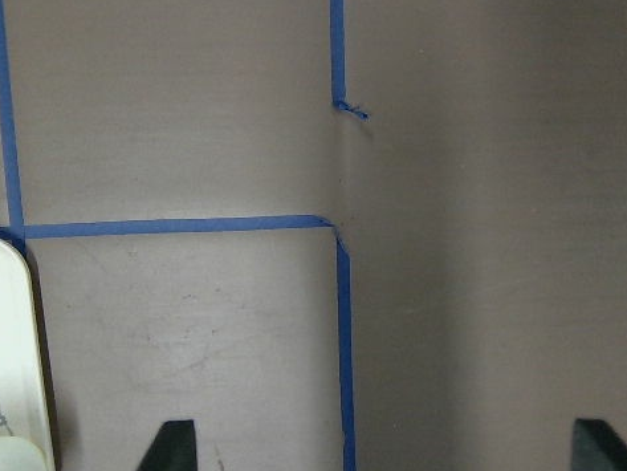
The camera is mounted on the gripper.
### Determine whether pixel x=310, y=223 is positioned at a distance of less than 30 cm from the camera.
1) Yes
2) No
2

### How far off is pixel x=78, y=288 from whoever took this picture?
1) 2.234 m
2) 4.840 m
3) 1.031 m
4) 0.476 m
4

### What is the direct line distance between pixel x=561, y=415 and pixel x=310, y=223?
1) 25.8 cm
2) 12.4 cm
1

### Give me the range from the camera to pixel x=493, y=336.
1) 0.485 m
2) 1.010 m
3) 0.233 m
1

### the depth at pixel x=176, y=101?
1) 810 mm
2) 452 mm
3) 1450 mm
2

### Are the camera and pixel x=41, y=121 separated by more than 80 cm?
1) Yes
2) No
2

